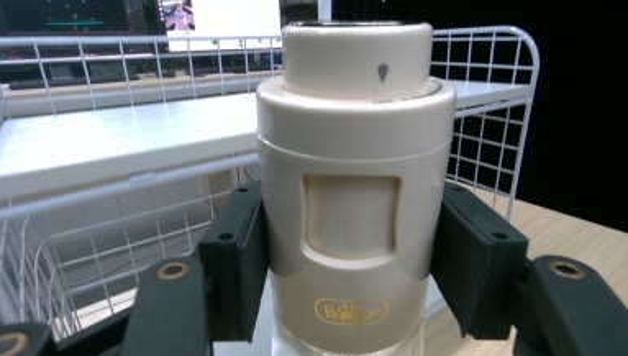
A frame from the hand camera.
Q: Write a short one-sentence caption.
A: A black gripper holds a cream bottle in front of a white wire rack.
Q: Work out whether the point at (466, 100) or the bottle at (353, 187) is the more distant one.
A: point at (466, 100)
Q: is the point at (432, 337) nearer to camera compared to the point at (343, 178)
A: nope
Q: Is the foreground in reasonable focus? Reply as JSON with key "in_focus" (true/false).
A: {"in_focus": true}
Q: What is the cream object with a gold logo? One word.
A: Bottle
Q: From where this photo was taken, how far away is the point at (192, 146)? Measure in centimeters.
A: 16.1
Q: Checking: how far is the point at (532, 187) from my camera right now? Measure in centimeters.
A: 109.4
